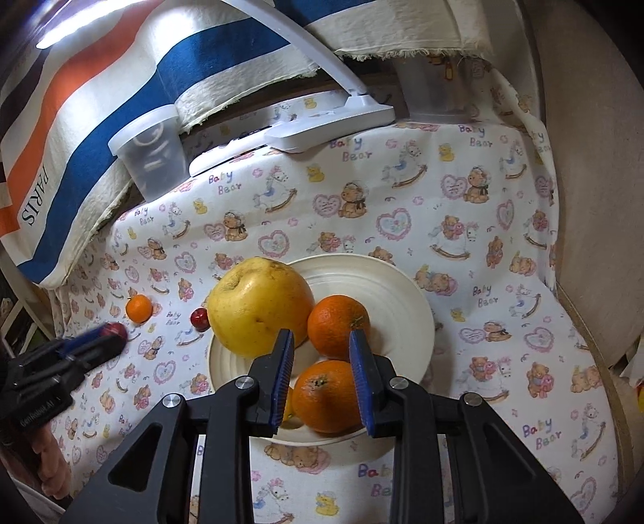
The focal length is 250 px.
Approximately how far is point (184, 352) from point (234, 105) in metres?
0.335

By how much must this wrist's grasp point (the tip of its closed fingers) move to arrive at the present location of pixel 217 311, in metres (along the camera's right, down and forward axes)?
(-0.079, -0.007, 0.043)

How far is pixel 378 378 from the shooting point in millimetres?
82

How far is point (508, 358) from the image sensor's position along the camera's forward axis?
0.157m

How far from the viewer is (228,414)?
61 millimetres

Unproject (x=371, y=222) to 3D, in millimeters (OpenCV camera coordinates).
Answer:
(51, -50, 246)

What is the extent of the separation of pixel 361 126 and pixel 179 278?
0.982 feet

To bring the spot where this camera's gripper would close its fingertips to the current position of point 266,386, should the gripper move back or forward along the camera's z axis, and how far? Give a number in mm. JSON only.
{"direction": "back", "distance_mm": 52}

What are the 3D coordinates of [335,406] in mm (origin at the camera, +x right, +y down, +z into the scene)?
(8, 77, 128)

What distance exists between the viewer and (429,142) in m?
0.196

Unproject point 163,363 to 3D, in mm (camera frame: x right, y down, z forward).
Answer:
(-186, 107, 232)

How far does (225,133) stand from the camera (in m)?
0.300

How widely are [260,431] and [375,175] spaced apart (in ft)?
0.728

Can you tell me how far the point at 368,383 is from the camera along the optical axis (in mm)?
79

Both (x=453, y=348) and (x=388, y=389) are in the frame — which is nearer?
(x=388, y=389)

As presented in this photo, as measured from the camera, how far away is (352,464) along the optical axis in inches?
5.00

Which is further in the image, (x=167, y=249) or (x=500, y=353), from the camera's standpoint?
(x=167, y=249)

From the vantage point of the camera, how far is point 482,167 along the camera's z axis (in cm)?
19.2

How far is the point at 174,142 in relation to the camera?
0.780 ft

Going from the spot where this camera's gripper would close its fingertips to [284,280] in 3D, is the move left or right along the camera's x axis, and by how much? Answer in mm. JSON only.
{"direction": "left", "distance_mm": 29}

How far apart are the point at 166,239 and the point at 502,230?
1.297 feet

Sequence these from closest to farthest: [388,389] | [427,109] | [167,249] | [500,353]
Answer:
1. [388,389]
2. [500,353]
3. [427,109]
4. [167,249]

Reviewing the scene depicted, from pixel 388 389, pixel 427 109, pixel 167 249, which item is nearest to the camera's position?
pixel 388 389

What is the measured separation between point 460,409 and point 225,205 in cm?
26.1

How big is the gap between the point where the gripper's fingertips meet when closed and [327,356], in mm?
57

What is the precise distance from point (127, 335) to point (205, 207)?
9.63 inches
